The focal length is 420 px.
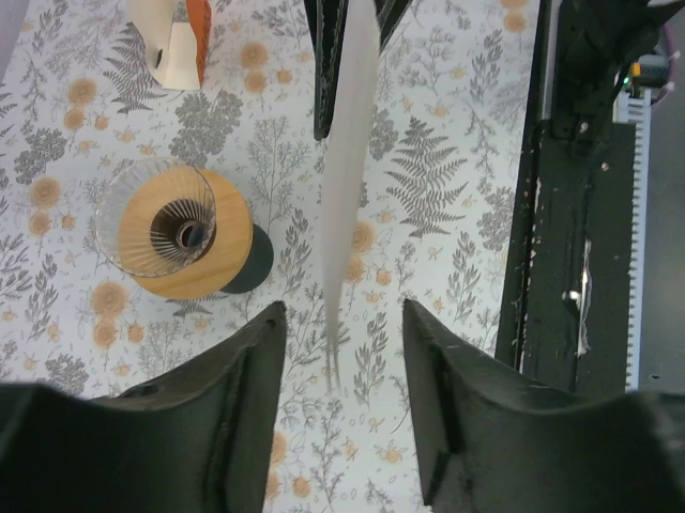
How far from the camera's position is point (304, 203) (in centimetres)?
51.8

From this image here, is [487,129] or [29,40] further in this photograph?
[29,40]

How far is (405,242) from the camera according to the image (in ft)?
1.65

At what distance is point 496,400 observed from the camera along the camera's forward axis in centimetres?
6.5

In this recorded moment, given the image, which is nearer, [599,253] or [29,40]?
[599,253]

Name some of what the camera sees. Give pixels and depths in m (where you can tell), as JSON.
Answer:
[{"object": "filter", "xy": [348, 160]}, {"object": "dripper", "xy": [177, 230], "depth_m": 0.388}, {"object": "orange-and-white box", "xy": [177, 37], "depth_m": 0.565}]

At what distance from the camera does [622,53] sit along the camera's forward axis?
423 millimetres

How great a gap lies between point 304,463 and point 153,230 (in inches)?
11.77

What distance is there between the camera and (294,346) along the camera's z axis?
1.604 ft

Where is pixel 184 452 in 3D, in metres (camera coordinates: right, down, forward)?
(-0.023, 0.027, 0.058)

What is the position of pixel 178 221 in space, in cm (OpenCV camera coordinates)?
(-15.6, -3.3, 38.2)

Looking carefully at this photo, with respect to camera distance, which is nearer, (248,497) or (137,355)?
(248,497)

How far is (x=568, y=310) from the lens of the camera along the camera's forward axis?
0.47m

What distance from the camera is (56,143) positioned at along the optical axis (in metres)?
0.55

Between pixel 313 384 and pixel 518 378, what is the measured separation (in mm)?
421

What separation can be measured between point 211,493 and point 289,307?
42.9cm

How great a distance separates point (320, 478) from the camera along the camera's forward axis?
462mm

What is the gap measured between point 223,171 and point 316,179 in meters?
0.12
